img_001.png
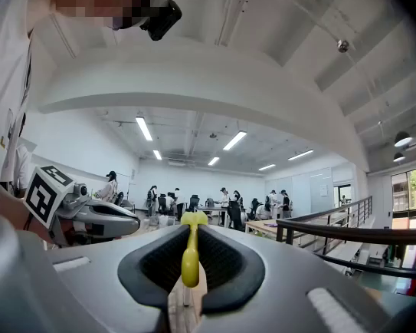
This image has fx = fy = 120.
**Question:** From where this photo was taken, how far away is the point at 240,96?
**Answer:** 1.24 m.

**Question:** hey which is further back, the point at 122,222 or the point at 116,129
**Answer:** The point at 116,129.

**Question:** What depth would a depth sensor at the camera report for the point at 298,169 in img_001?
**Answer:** 5.11 m.

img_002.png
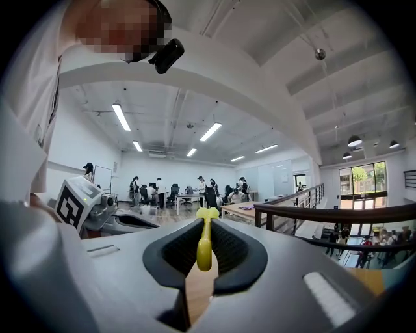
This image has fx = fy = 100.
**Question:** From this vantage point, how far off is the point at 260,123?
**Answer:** 3.63 m.

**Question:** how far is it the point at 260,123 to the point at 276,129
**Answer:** 2.59 m.

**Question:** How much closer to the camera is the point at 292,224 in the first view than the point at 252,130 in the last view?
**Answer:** 3.22 m.

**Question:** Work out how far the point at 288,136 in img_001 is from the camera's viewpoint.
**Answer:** 4.27 m.

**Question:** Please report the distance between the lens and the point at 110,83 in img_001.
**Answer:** 0.91 m.

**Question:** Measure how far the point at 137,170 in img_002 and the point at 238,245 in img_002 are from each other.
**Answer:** 6.39 m.

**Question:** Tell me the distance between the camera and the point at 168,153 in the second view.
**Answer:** 5.58 m.

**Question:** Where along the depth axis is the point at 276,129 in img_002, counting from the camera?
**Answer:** 1.54 m.

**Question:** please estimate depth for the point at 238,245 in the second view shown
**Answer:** 0.06 m.

